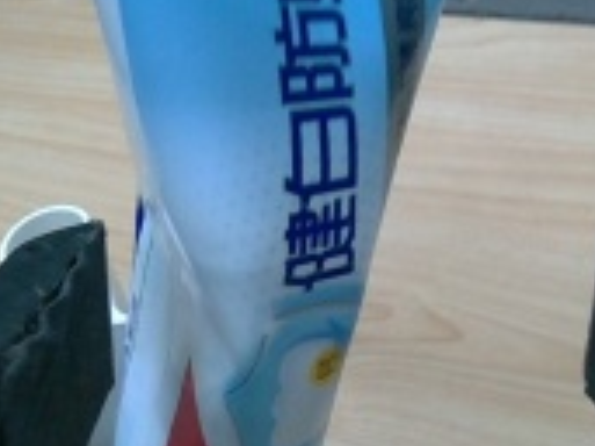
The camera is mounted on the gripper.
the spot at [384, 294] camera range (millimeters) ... 270
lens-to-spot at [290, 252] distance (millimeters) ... 87
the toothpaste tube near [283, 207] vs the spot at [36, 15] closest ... toothpaste tube near [283, 207]
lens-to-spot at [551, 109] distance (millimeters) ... 320
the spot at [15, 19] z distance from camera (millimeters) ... 474
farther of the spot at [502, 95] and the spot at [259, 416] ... spot at [502, 95]
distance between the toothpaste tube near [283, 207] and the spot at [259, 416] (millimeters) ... 28
